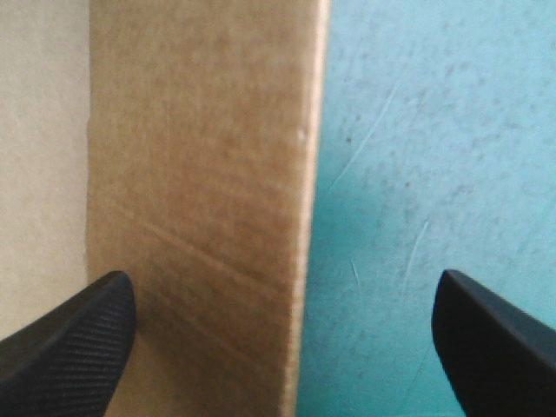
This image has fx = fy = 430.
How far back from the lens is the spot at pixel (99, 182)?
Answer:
~16.7 centimeters
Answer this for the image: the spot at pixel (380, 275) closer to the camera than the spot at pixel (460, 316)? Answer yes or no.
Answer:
no
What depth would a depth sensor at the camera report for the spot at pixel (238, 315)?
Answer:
~9.1 centimeters
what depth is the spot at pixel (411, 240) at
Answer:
~18.6 centimeters
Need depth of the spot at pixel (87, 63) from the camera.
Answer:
~18.0 centimeters
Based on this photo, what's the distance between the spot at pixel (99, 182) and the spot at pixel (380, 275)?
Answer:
~12.3 centimeters
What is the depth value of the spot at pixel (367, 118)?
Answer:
~17.9 centimeters
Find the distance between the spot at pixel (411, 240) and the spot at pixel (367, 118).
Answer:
~5.6 centimeters
